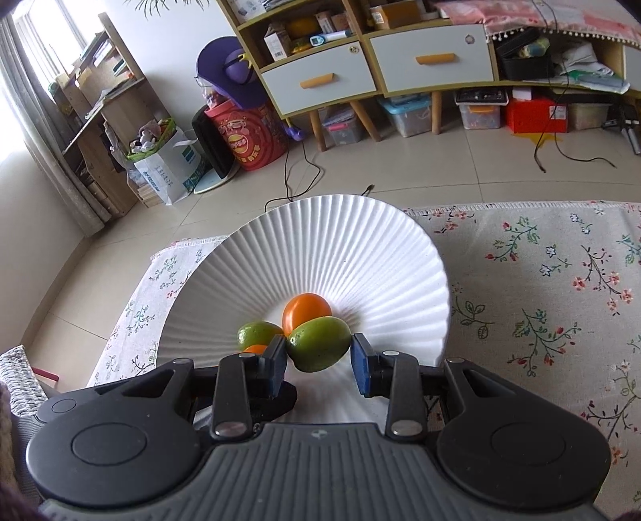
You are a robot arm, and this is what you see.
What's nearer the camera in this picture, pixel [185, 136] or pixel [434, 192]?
pixel [434, 192]
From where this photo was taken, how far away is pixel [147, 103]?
130.8 centimeters
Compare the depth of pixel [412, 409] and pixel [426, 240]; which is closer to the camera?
pixel [412, 409]
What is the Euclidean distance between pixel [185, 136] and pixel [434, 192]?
121.8 centimeters
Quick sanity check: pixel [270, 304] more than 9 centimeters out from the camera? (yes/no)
yes
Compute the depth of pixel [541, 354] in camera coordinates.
13.5 centimeters
